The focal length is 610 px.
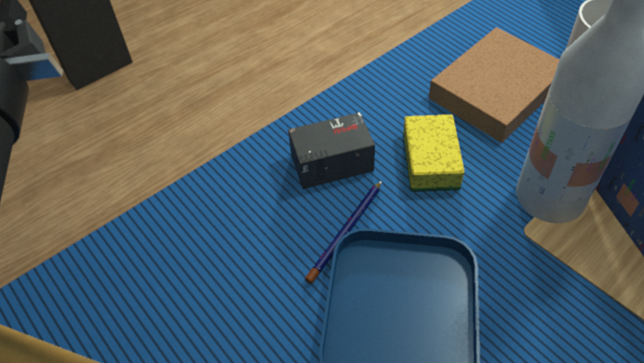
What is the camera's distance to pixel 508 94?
0.723 metres

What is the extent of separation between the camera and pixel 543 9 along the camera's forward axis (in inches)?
34.26

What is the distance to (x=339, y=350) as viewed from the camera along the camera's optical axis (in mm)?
571

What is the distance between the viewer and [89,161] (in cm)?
174.8

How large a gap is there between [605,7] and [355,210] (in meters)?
0.430

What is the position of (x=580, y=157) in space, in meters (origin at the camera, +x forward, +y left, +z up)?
(0.559, -0.241, 0.022)

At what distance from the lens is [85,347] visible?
0.588 meters

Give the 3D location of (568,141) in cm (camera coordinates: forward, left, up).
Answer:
(55.1, -22.6, 3.7)

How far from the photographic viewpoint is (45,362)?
0.253 metres

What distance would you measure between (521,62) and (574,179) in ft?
0.744

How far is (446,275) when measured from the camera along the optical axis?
613 mm

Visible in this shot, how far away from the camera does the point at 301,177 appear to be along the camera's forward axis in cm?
67.3

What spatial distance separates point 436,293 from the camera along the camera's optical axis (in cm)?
60.1

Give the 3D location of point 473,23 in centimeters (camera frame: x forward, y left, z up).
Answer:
(85.7, -21.6, 22.5)

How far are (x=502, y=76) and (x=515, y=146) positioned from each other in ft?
0.302
